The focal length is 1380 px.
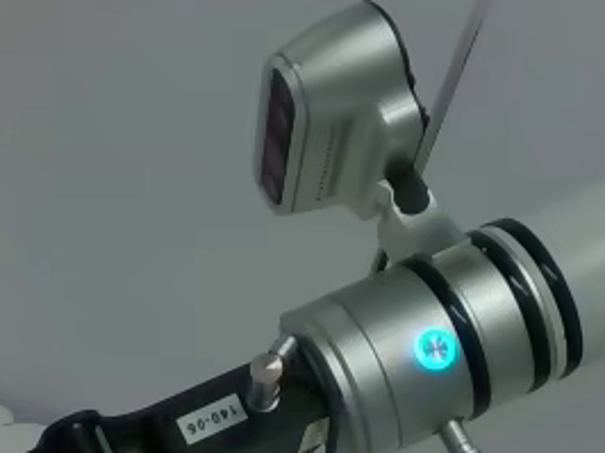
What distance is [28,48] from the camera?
2.977 feet

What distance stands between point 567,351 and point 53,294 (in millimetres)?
492

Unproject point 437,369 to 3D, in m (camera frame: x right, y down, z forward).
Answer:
(0.045, 0.048, 0.466)

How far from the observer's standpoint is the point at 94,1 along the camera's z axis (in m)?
0.893

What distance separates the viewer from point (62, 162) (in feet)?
2.952

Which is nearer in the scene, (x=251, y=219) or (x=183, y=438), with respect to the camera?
(x=183, y=438)

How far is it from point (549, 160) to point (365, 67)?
13.32 inches

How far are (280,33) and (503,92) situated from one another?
0.461 feet

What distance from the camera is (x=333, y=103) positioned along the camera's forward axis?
490mm

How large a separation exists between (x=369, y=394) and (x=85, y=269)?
466 millimetres

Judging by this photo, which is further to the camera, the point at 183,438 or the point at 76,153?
the point at 76,153

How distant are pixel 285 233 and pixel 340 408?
0.398 m

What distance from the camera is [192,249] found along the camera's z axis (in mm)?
873

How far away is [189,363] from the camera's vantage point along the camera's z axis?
87.3cm

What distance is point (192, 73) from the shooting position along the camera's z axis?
873 mm

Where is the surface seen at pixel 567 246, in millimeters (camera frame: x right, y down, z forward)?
(90, 7, 483)

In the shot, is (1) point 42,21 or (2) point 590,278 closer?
(2) point 590,278

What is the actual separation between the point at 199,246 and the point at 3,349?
0.157 metres

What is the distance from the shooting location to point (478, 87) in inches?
32.28

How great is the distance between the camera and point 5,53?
91.2 centimetres

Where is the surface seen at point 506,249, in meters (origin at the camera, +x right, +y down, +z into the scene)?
(0.069, 0.008, 0.482)
